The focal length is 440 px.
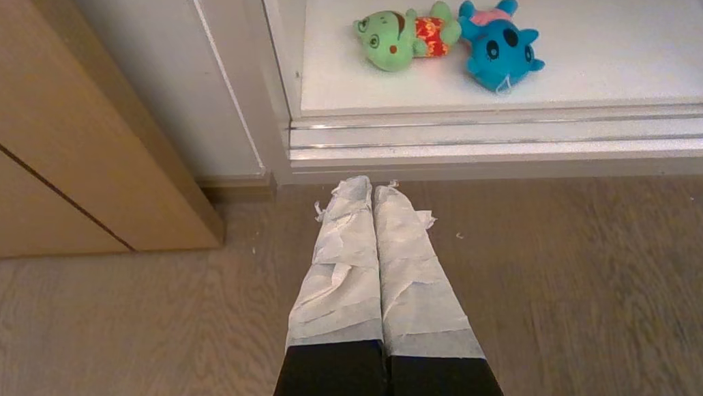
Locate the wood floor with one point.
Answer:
[571,289]

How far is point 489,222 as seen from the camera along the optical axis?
0.808 metres

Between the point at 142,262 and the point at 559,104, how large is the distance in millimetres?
812

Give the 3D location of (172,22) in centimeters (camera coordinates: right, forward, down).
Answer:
(-20.1, 48.5, -19.6)

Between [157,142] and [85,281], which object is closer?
[157,142]

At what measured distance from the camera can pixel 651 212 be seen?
2.662 ft

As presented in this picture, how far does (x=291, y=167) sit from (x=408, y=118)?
0.234 m

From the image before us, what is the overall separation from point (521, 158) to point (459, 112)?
136 mm

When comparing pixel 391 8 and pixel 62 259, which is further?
pixel 391 8

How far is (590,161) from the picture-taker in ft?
2.674

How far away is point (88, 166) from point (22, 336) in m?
0.434

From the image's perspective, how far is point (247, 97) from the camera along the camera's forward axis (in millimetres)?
617

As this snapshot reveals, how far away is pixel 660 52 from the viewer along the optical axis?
87.2 cm

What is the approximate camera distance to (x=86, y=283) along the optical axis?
76.8 cm

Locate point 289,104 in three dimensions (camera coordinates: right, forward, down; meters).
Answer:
(-0.116, 0.811, -0.171)

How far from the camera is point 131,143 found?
481 millimetres

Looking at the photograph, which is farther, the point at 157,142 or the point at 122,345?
the point at 122,345

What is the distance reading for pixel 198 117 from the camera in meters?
0.635
